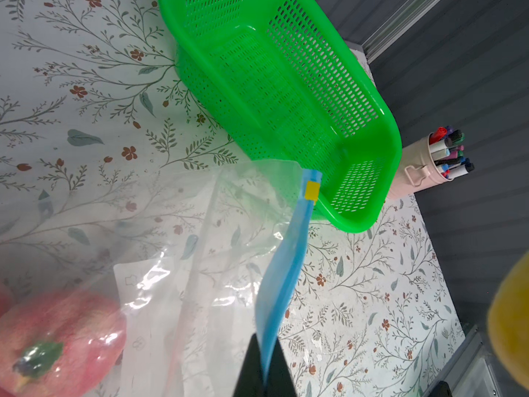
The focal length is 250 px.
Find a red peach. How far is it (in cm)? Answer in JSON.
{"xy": [68, 367], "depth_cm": 18.8}
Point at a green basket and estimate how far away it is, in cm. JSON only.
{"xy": [268, 65], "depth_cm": 43.8}
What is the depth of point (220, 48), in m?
0.388
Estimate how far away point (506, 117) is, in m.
0.503
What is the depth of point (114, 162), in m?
0.278
